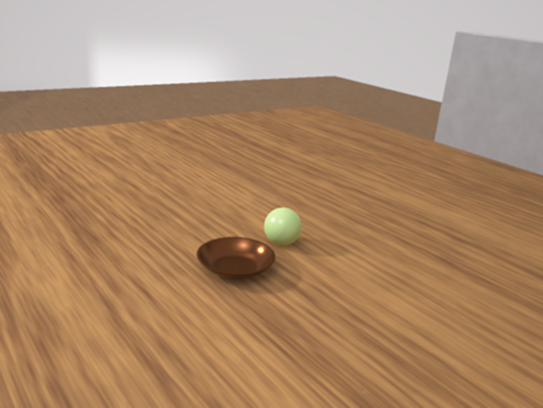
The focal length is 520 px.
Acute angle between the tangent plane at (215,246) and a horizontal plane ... 49°
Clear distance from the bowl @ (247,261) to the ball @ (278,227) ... 0.9 inches
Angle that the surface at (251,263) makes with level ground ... 2°
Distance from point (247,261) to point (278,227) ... 2.3 inches
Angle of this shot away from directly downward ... 68°
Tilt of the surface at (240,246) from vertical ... 46°
